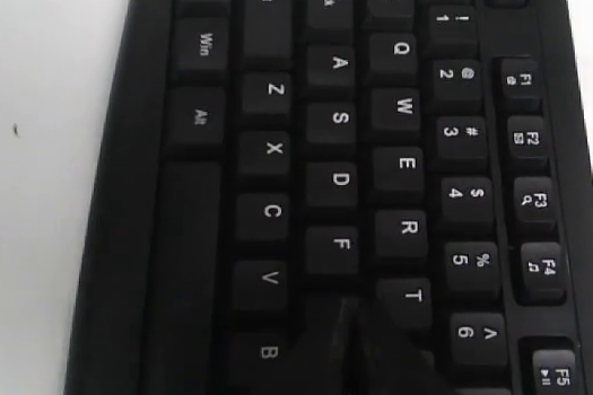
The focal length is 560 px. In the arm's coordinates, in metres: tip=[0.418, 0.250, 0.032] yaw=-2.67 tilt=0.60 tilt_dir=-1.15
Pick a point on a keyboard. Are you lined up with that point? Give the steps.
Keyboard: pixel (343, 129)
Spot straight below the gripper: (345, 366)
Offset right in the picture ≈ -0.001 m
Offset up in the picture ≈ 0.066 m
Picture right, in the arm's axes = (cos(yaw), sin(yaw)) = (cos(-2.67), sin(-2.67)) = (-0.891, -0.454)
Picture up, in the arm's axes = (-sin(yaw), cos(yaw)) = (0.454, -0.891)
Move = offset right × picture right + offset up × picture up = -0.001 × (-0.891, -0.454) + 0.066 × (0.454, -0.891) = (0.031, -0.058) m
Target = tip + move = (0.418, 0.250) + (0.031, -0.058) = (0.449, 0.192) m
Length of the move = √(0.031² + (-0.058)²) = 0.066 m
Lined up (within 0.02 m)? 0.066 ≥ 0.02, so no
